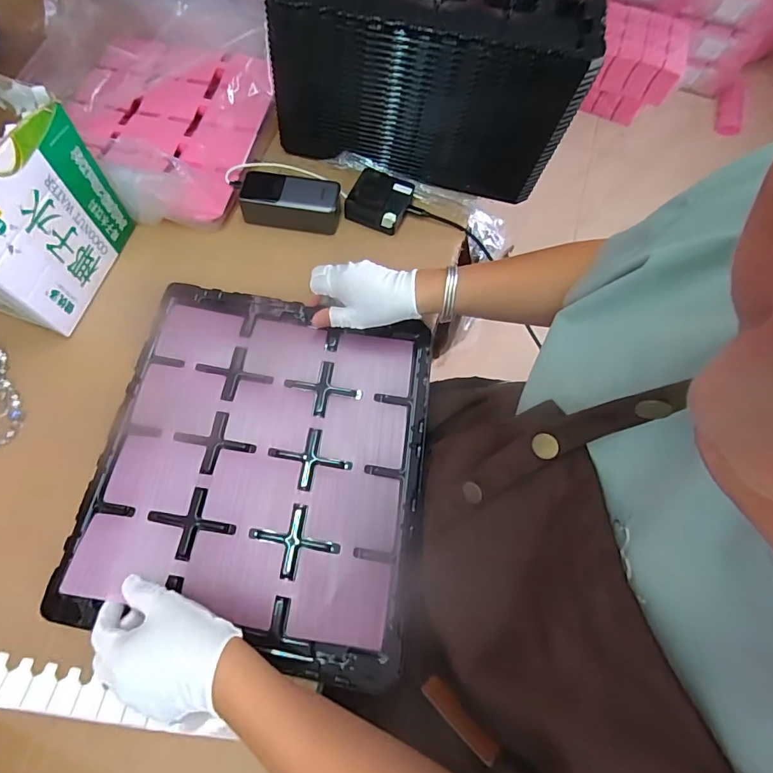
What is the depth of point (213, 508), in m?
0.469
